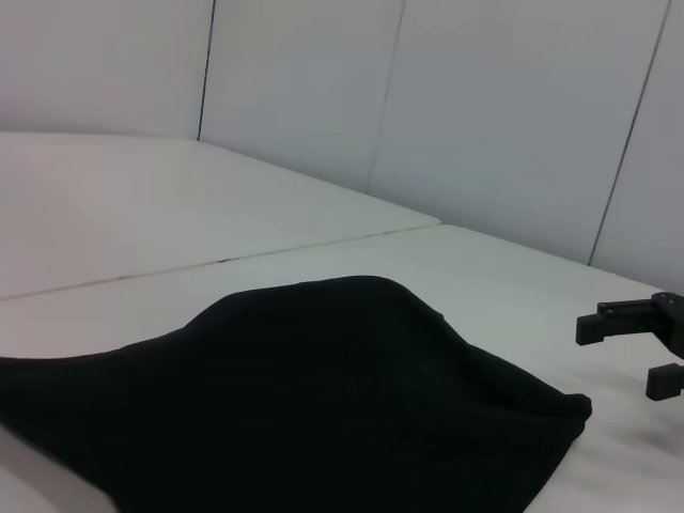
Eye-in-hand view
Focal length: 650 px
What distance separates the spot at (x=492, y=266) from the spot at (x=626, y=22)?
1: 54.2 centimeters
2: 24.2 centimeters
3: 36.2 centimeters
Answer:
3
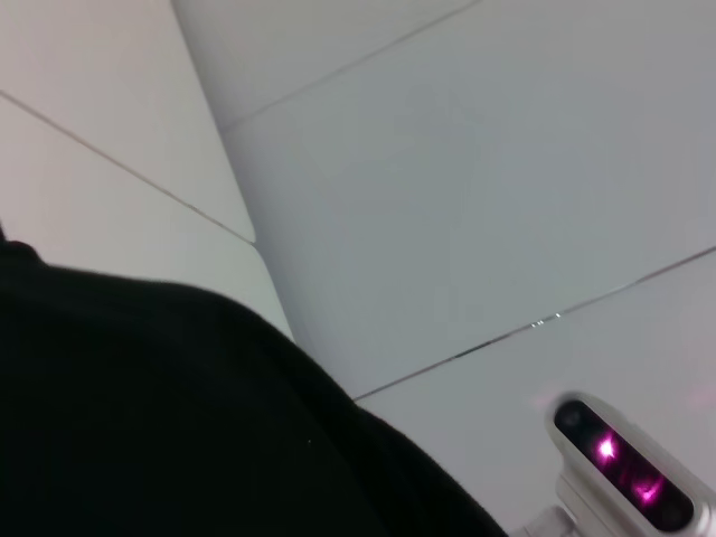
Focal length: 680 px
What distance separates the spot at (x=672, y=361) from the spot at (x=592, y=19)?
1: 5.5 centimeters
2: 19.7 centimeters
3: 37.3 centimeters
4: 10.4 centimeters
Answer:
3
